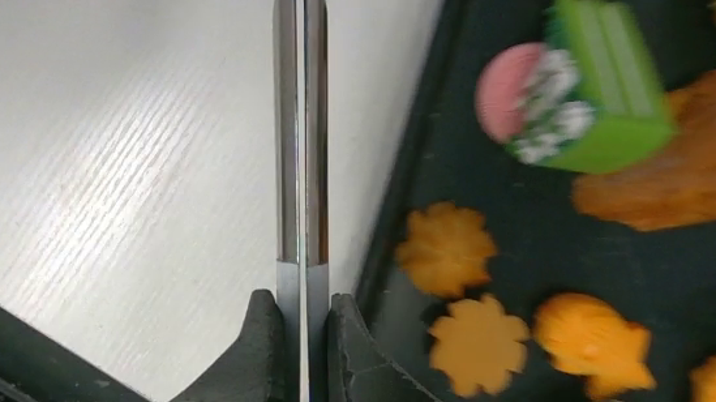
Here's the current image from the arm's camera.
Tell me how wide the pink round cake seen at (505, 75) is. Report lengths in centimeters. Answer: 1.9 centimeters
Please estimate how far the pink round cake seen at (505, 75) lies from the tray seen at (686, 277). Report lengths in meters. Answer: 0.131 meters
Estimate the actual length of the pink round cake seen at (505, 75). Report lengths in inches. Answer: 1.6 inches
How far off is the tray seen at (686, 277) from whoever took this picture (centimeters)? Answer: 26.3 centimeters
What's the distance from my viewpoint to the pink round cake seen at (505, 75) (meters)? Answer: 0.239 meters
